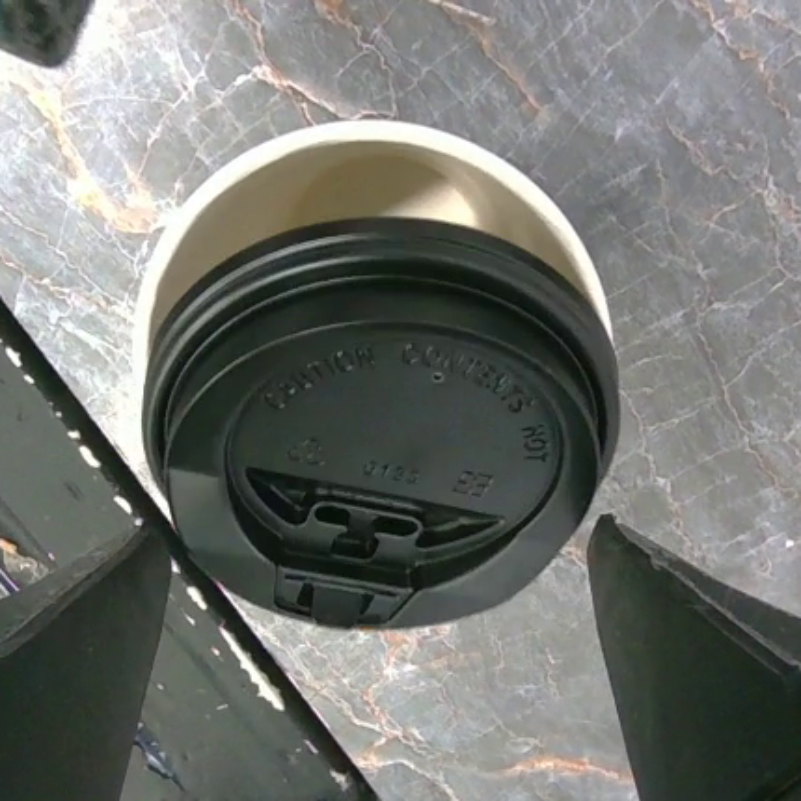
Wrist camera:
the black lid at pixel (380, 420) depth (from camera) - 132 mm
